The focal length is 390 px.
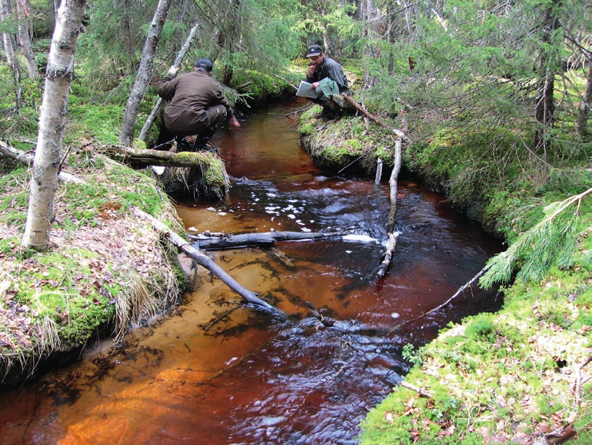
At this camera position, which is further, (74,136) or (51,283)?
(74,136)

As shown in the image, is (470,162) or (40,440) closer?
(40,440)

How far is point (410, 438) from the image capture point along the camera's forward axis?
2.74m

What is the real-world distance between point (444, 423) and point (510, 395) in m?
0.55

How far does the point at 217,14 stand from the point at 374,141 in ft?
18.9

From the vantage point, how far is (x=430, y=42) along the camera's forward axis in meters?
6.63

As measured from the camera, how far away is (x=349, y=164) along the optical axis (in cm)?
977

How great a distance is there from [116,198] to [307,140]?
6804 millimetres

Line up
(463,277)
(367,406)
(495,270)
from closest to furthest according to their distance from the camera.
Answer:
(495,270) → (367,406) → (463,277)

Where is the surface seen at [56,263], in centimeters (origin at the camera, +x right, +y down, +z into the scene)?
(-253, 43, 412)

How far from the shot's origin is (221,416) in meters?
3.47

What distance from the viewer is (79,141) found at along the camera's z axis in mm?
6809

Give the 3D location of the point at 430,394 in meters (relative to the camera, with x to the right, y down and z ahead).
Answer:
(1.04, 1.33, 3.01)

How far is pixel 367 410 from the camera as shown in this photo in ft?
11.5

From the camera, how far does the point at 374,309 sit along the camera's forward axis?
4.98m

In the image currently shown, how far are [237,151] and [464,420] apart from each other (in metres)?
9.82

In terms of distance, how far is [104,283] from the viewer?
13.8 feet

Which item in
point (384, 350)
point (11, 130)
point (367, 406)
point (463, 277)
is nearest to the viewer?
point (367, 406)

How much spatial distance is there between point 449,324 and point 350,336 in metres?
1.12

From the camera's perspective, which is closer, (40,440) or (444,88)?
(40,440)

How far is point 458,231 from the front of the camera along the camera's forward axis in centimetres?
712

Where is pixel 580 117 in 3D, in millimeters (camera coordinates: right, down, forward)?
(4641, -1721, 6375)

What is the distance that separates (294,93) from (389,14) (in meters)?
10.7
